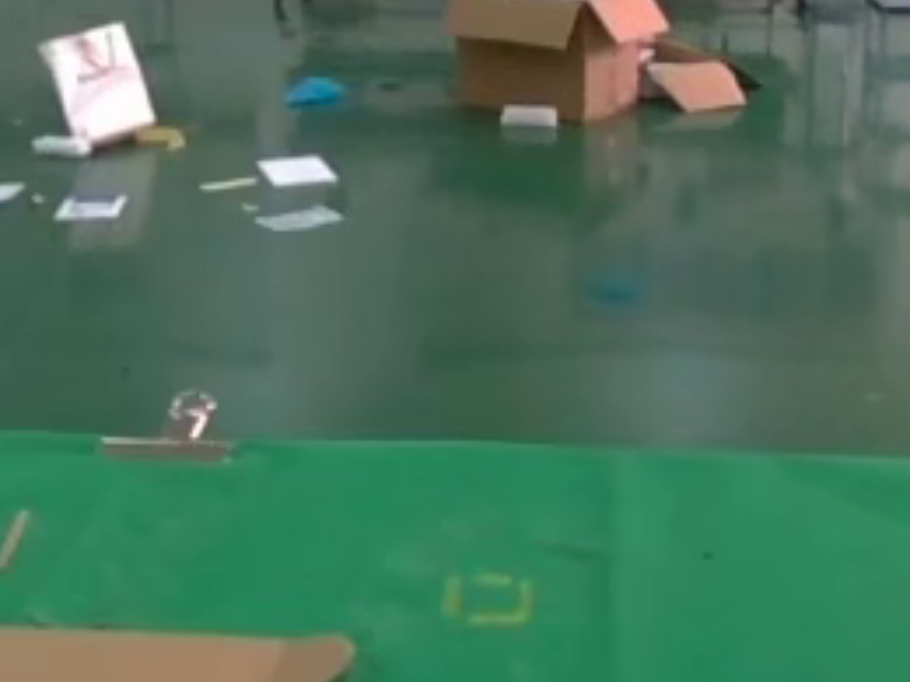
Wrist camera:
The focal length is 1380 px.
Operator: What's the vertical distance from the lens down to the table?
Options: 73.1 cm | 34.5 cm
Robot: 34.5 cm
